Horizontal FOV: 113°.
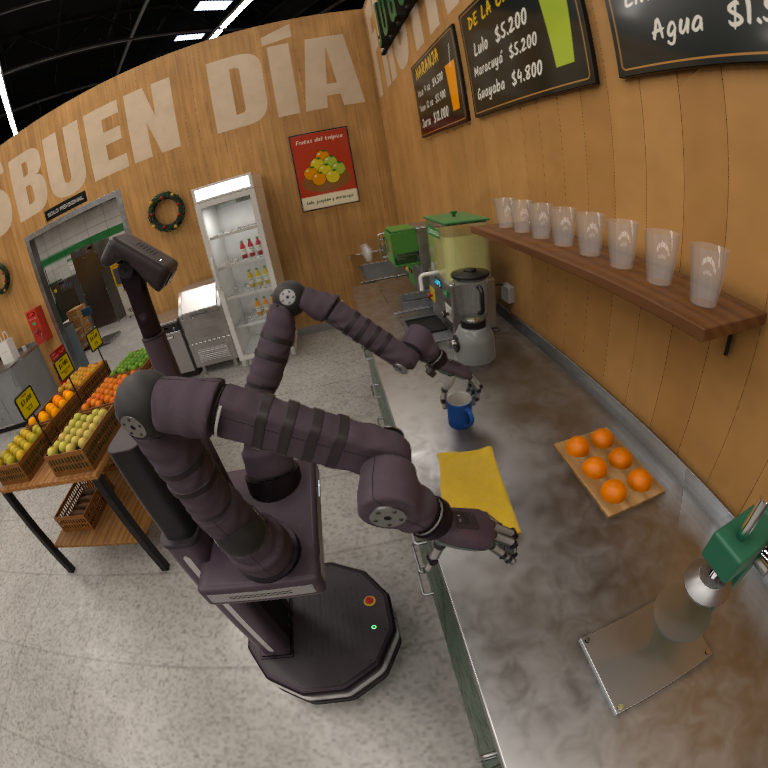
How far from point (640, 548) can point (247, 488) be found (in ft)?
3.456

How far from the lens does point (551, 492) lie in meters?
0.909

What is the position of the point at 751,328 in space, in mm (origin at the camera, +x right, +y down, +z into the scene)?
(746, -113, 535)

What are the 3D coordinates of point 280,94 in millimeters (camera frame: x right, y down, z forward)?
(-1079, -3017, 3179)

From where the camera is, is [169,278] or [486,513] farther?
[169,278]

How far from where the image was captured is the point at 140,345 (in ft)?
18.327

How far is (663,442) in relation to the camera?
2.890 ft

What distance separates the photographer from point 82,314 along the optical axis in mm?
5660

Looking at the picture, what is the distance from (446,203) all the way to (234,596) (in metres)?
2.405

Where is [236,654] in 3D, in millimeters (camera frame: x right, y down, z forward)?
(-677, 1241, 1398)

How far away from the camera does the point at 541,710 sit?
46.8cm

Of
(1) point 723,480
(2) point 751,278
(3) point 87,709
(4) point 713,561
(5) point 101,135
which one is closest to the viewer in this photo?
(4) point 713,561

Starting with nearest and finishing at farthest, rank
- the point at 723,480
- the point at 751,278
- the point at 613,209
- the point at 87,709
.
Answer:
1. the point at 751,278
2. the point at 723,480
3. the point at 613,209
4. the point at 87,709

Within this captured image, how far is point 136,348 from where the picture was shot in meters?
5.496

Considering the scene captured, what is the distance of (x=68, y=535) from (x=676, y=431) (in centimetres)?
306.2

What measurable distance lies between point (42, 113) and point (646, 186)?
60.910ft

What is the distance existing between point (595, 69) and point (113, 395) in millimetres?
2564

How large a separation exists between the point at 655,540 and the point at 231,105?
183.41 inches

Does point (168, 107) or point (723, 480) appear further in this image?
point (168, 107)

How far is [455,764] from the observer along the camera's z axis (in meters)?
0.906

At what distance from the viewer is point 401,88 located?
98.39 inches

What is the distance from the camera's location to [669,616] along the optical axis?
1.335 ft

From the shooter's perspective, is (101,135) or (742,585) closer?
(742,585)
